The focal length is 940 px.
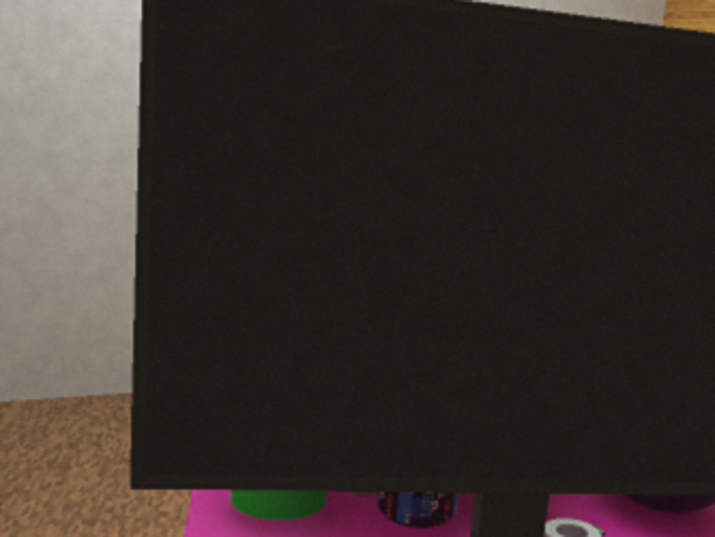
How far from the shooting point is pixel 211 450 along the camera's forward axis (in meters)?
0.683

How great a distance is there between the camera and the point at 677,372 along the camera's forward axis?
707 millimetres

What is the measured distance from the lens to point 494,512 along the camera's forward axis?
72.6 centimetres

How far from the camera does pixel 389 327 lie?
0.678 metres

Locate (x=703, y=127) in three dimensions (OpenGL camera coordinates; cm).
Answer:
(25.4, 10.4, -67.1)

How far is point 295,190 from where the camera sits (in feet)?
2.142

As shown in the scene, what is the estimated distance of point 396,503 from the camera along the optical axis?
90.0cm

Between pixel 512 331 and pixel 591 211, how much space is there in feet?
0.348

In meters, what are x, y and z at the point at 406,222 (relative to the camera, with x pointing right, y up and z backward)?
(0.035, 0.033, -0.664)

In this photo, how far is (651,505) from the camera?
0.955 metres

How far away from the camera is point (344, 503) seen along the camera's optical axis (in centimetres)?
94.9

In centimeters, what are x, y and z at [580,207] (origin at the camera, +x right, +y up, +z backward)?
(16.3, 4.5, -67.4)

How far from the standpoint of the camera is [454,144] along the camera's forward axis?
65.7cm

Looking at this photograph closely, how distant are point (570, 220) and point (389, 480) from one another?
23.6cm
